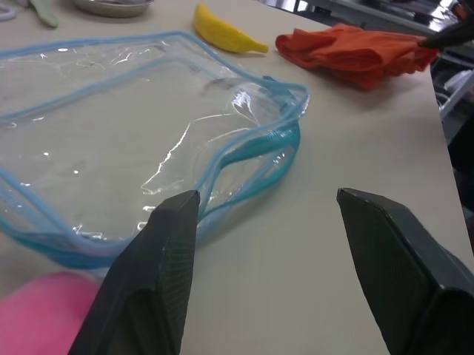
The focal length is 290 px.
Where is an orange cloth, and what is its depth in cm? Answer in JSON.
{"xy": [363, 57], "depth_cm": 39.6}
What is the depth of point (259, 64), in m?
0.427
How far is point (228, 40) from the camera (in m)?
0.441
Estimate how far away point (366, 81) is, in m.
0.419
